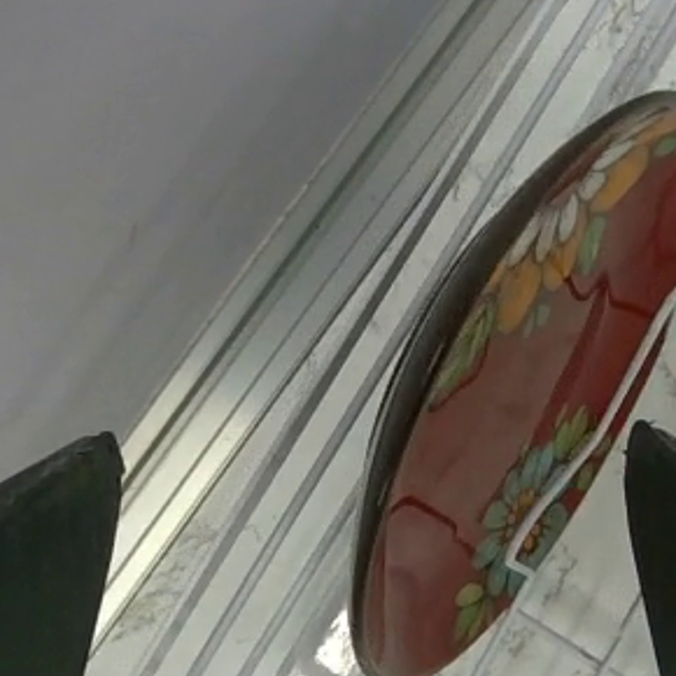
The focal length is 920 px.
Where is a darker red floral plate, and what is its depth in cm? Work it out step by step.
Pixel: (523, 367)
Edge pixels: (361, 666), (673, 90)
Size in pixels = sqrt((673 - 361)^2 + (666 - 90)^2) = 655 px
Physical size: about 14.3 cm
Distance = focal length * physical size / size in pixels = 920 * 14.3 / 655 = 20.1 cm
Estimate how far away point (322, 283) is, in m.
0.336
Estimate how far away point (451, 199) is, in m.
0.332
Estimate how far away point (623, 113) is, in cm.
18.8
